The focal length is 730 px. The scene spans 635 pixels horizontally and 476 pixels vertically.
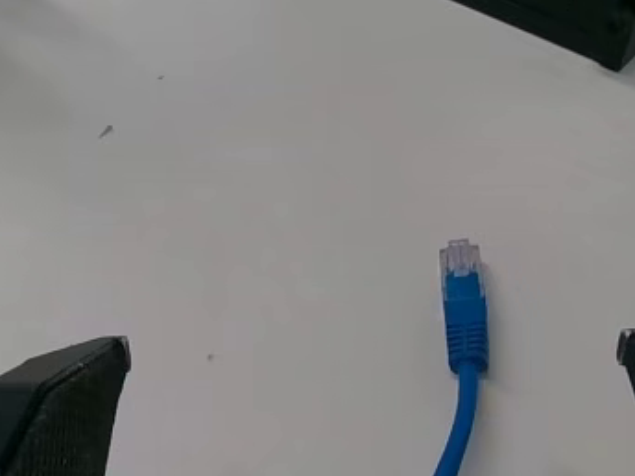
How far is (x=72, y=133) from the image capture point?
0.834 feet

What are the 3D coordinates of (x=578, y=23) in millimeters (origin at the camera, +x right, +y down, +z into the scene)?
(96, -79, 274)

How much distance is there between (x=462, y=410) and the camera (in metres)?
0.17

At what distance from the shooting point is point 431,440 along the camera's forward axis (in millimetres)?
171

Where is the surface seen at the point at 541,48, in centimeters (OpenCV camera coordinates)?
(8.5, -7.1, 28.2)

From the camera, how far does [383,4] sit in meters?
0.31

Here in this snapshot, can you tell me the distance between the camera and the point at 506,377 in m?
0.18

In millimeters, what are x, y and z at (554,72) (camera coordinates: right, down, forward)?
(87, -60, 272)

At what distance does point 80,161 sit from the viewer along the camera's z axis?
0.24m

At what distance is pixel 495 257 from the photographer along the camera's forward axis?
21.0cm

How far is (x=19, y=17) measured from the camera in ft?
0.99

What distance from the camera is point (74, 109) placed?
262 mm
